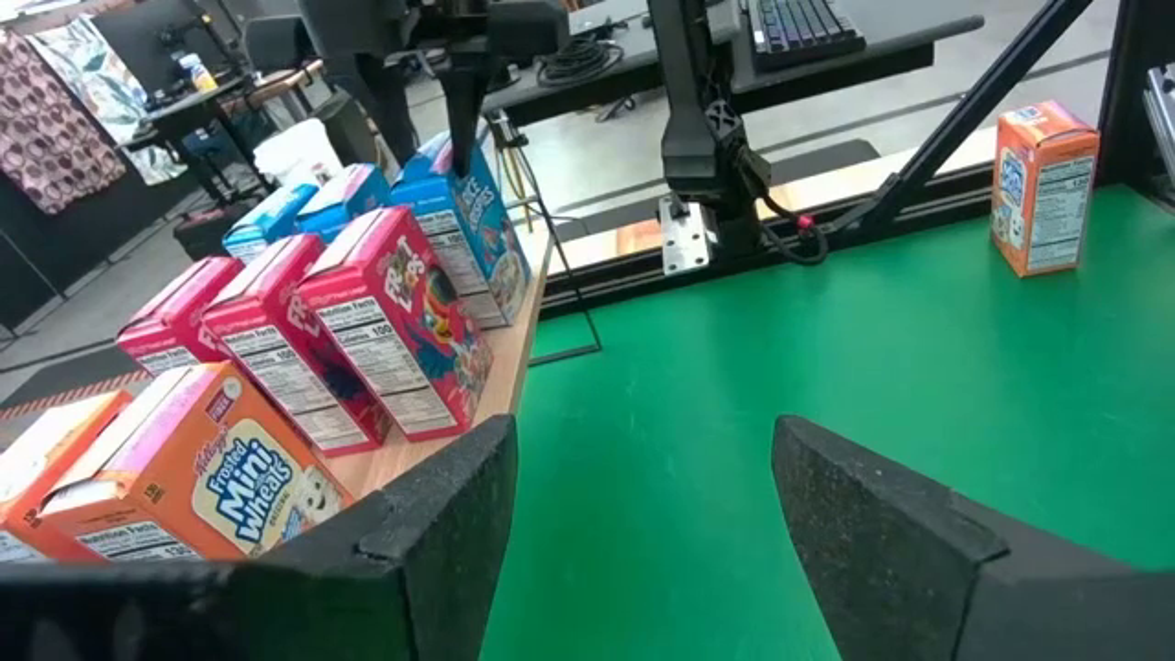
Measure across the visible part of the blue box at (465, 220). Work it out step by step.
True size: about 12.9 cm
Edge pixels: (418, 150), (521, 302)
Size in the image = sqrt((521 - 418)^2 + (302 - 150)^2) = 184 px
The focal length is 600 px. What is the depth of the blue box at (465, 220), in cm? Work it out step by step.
Distance = focal length * true size / size in the image = 600 * 12.9 / 184 = 42.1 cm
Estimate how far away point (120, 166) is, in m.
4.879
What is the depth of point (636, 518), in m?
0.449
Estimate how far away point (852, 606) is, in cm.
8.0
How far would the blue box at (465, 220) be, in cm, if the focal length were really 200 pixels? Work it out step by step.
Distance = focal length * true size / size in the image = 200 * 12.9 / 184 = 14.0 cm
